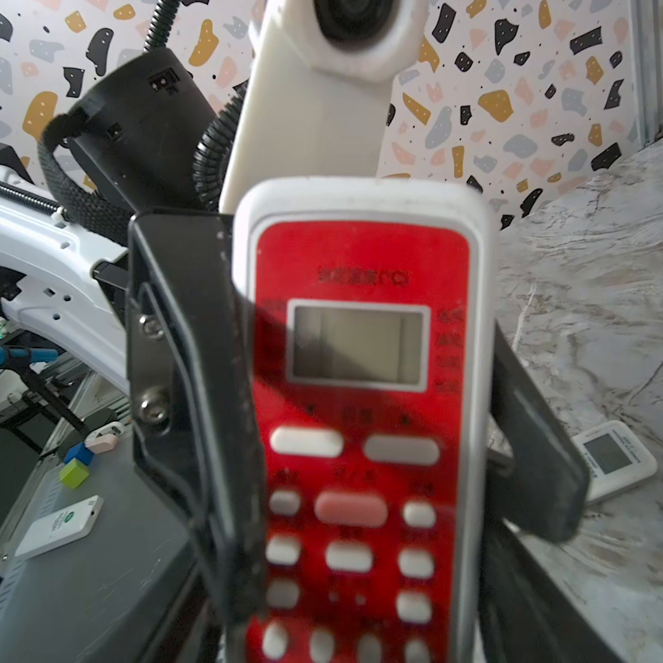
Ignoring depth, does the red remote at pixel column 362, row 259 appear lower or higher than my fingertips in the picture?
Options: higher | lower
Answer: higher
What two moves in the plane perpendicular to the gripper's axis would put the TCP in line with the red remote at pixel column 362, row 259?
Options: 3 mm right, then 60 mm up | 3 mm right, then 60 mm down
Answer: 3 mm right, then 60 mm up
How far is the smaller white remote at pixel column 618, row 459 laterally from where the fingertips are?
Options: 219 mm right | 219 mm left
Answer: 219 mm right
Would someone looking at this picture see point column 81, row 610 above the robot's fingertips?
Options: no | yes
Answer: no
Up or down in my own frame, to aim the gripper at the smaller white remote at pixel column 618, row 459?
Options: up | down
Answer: down
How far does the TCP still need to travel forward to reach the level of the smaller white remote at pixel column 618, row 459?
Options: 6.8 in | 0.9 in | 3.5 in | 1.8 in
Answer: 6.8 in
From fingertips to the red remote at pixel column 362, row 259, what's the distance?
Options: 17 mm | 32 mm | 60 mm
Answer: 60 mm
